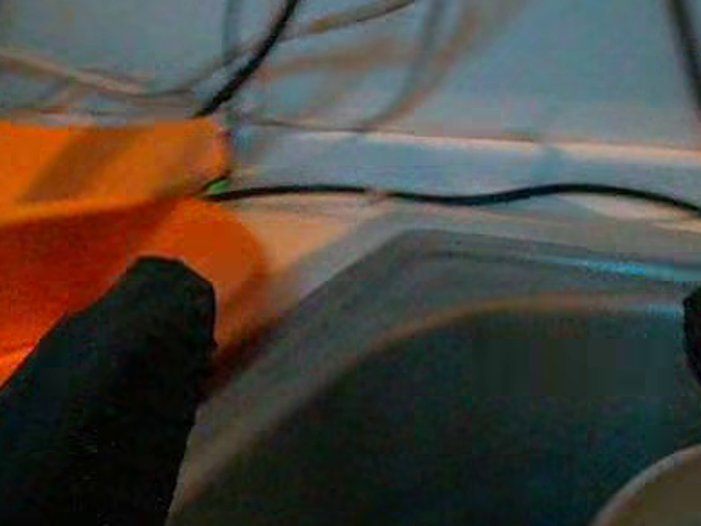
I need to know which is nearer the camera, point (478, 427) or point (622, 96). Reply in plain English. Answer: Checking point (478, 427) against point (622, 96), the one with less depth is point (478, 427).
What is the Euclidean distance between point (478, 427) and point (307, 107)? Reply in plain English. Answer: The straight-line distance between point (478, 427) and point (307, 107) is 236 mm.
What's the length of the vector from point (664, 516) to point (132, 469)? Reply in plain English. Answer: As the crow flies, point (664, 516) to point (132, 469) is 239 mm.
